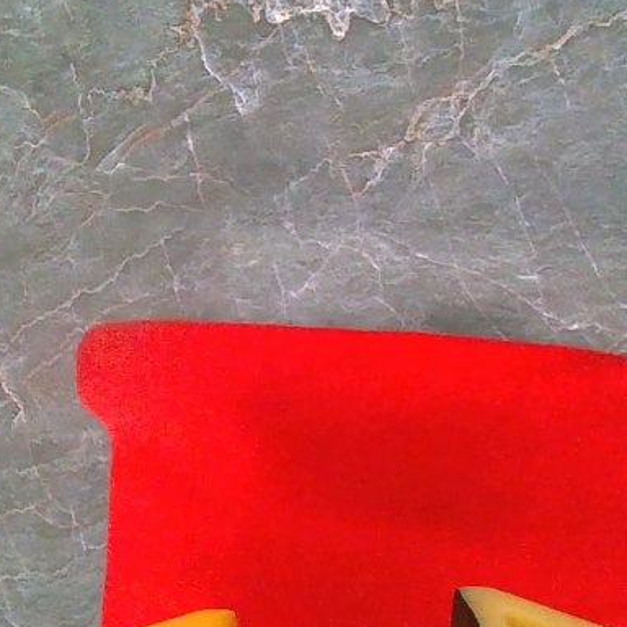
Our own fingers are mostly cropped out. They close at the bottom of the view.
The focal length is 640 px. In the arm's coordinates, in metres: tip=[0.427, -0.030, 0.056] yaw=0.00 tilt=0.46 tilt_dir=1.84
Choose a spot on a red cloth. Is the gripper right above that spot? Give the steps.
Red cloth: pixel (315, 480)
Where the gripper would land: (370, 551)
Error right in the picture ≈ -0.011 m
Error up in the picture ≈ 0.014 m
Picture right, in the arm's axes = (cos(yaw), sin(yaw)) = (cos(0.00), sin(0.00)) = (1.000, 0.000)
Picture up, in the arm's axes = (-sin(yaw), cos(yaw)) = (0.000, 1.000)
Move = error right * picture right + error up * picture up = -0.011 * (1.000, 0.000) + 0.014 * (0.000, 1.000) = (-0.011, 0.014) m
Goal = tip + move = (0.427, -0.030) + (-0.011, 0.014) = (0.416, -0.016) m
Distance to move = sqrt((-0.011)^2 + 0.014^2) = 0.018 m
Lined up (within 0.02 m)? 0.018 < 0.02, so yes
